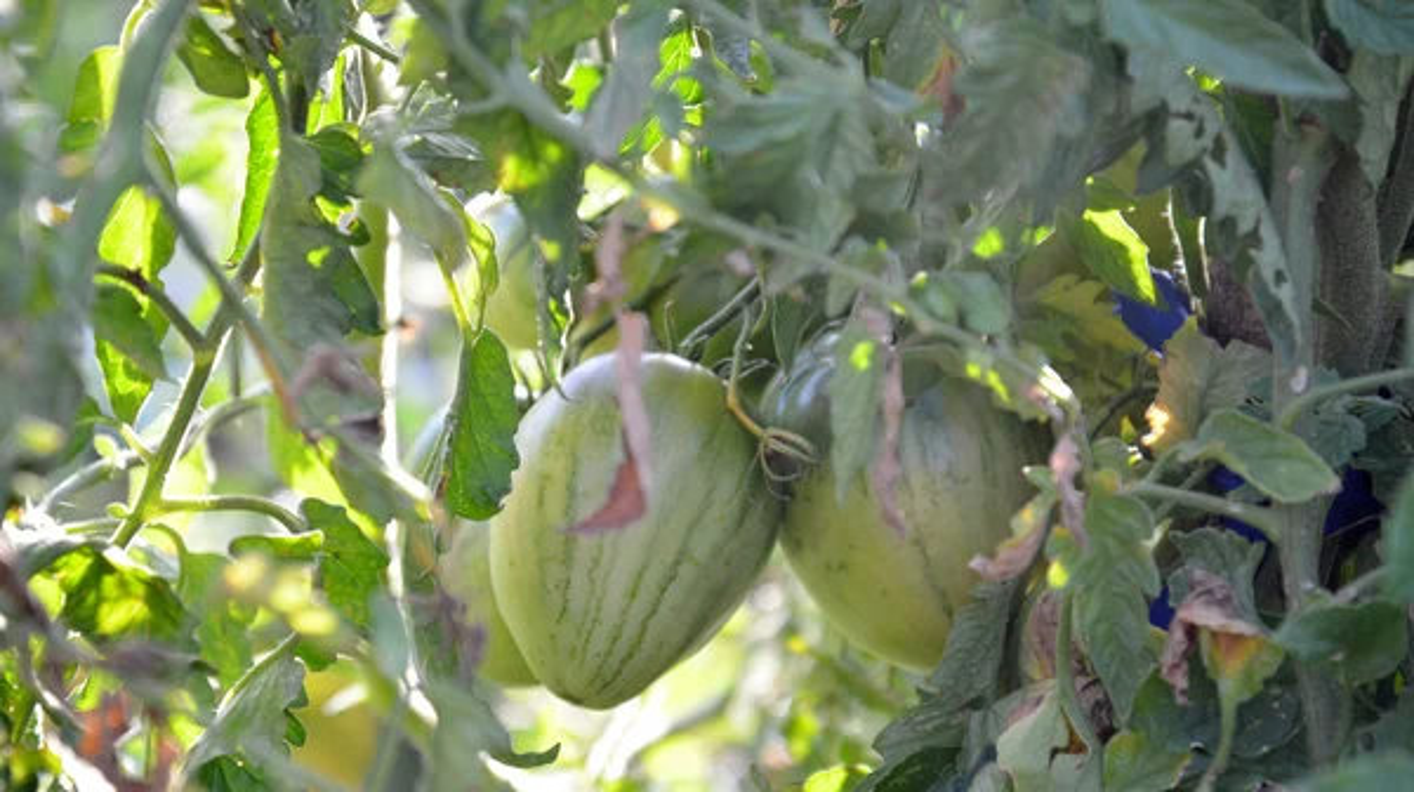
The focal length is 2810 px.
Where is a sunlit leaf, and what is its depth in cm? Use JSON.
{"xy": [481, 430], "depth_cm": 72.0}
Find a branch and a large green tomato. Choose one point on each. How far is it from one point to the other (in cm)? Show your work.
Branch: pixel (232, 507), depth: about 74.2 cm
Large green tomato: pixel (637, 552), depth: about 75.3 cm
Gap in the image plane: about 10.7 cm
Depth gap = 75.3 - 74.2 = 1.1 cm
Distance = sqrt(gap in the image plane^2 + depth gap^2) = sqrt(10.7^2 + 1.1^2) = 10.8 cm
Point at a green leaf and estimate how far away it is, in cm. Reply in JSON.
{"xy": [1224, 196], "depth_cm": 61.5}
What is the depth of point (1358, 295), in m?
0.712
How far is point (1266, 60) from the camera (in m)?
0.576
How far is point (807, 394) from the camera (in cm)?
75.9
